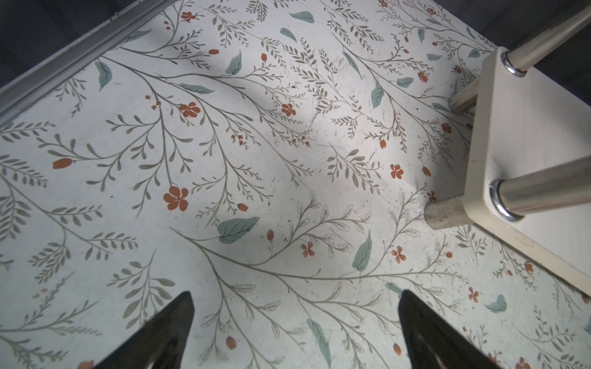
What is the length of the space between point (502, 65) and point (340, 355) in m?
0.297

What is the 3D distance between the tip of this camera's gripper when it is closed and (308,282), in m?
0.075

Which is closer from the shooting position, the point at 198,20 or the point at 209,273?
the point at 209,273

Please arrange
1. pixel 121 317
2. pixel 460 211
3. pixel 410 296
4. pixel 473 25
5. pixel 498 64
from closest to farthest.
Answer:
pixel 410 296, pixel 121 317, pixel 460 211, pixel 498 64, pixel 473 25

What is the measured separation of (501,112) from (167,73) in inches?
11.94

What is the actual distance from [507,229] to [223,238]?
0.208 m

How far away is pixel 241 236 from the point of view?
0.163 meters

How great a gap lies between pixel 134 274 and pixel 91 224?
44 millimetres

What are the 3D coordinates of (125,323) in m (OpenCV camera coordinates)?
(-0.107, 0.082, 0.131)

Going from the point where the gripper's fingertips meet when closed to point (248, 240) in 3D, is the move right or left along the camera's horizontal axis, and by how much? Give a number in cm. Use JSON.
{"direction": "left", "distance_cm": 3.6}

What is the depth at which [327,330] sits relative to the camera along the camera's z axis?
0.157m

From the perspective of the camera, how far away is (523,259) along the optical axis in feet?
0.739

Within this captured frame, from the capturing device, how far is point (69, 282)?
13.0cm

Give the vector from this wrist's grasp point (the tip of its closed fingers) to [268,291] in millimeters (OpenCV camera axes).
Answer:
(-20, 25, 62)

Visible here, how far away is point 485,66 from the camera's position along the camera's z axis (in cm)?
22.3

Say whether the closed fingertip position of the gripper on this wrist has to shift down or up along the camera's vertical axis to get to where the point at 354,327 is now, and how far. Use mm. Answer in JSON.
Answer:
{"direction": "down", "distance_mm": 55}

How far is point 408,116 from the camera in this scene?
0.249m

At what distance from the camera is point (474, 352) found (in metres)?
0.062

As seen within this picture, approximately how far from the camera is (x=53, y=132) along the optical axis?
15.3cm

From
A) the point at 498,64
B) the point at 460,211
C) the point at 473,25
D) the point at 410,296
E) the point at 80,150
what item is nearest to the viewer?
the point at 410,296

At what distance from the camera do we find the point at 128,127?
167 mm

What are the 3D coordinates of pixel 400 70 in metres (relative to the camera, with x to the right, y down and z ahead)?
(0.136, -0.138, 0.272)

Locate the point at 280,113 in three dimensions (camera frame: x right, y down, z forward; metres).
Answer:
(-0.015, -0.065, 0.207)

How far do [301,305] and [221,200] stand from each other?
9.9cm

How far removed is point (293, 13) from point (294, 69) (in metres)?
0.084

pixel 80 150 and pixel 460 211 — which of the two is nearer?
pixel 80 150

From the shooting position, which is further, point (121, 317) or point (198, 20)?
point (198, 20)
